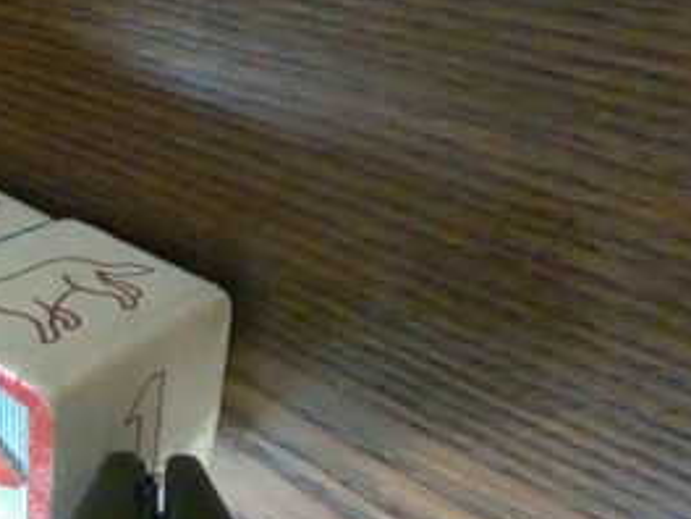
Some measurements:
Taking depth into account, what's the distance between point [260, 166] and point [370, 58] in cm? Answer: approximately 1.9 centimetres
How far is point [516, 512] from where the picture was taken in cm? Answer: approximately 10.3 centimetres
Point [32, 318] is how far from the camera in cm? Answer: approximately 9.1 centimetres
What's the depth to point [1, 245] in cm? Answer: approximately 10.4 centimetres
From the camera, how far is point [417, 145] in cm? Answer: approximately 9.3 centimetres
